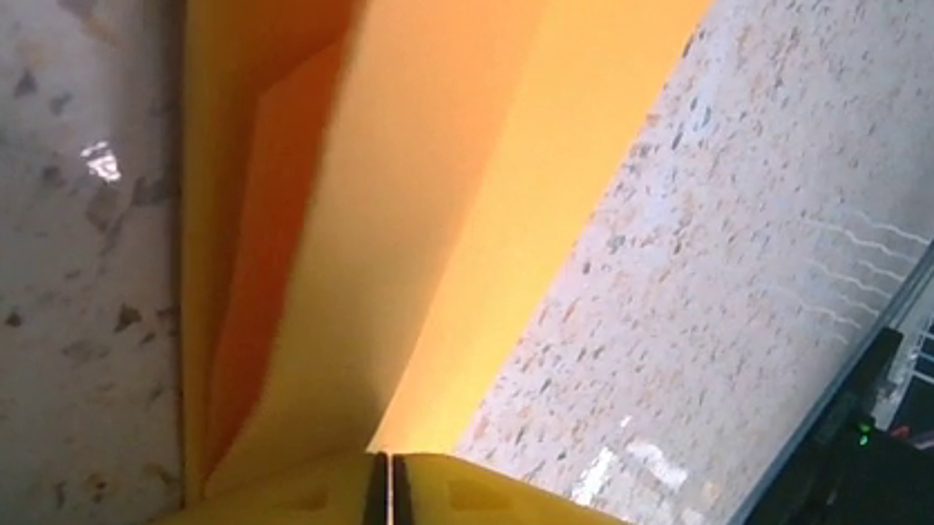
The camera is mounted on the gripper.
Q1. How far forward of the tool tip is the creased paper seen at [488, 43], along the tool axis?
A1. 12 millimeters more.

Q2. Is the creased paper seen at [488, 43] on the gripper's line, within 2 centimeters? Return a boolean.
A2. false

